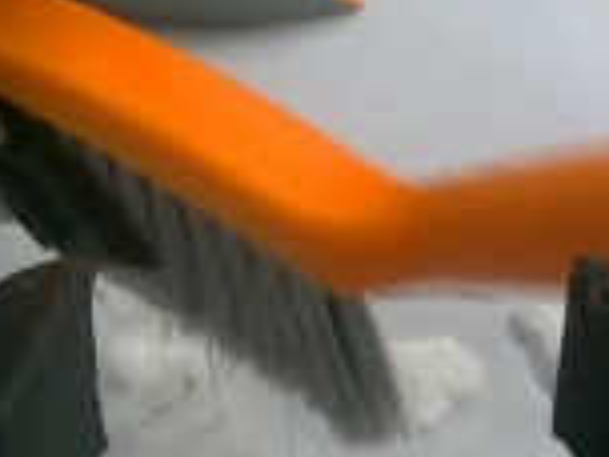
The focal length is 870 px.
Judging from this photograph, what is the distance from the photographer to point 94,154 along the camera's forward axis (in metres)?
0.19

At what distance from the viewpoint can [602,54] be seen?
404 millimetres

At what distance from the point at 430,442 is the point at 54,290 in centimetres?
19.8

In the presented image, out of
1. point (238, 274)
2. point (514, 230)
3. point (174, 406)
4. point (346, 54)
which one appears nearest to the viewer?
point (514, 230)

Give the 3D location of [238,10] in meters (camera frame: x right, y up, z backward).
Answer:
(-0.030, 0.097, -0.393)

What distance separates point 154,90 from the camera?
166 mm

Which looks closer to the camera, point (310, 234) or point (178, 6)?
point (310, 234)

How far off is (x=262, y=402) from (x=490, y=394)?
73 mm

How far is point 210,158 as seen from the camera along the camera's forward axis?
16.2cm

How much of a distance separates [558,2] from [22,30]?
32.0 cm

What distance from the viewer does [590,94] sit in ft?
1.26

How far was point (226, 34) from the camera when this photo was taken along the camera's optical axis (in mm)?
388

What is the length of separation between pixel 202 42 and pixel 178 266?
20.8cm

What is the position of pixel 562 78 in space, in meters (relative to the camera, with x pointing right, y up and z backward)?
(0.112, 0.065, -0.390)

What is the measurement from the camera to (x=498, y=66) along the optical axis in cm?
39.2

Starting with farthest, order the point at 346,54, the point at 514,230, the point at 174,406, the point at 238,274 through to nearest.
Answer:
1. the point at 346,54
2. the point at 174,406
3. the point at 238,274
4. the point at 514,230

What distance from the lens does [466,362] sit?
27.5cm

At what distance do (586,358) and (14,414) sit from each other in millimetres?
61

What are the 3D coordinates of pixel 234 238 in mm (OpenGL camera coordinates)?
(-15, -2, -187)

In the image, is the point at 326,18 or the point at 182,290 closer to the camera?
the point at 182,290

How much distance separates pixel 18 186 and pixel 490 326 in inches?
6.85

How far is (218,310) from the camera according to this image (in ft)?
0.66

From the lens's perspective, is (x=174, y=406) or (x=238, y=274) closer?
(x=238, y=274)
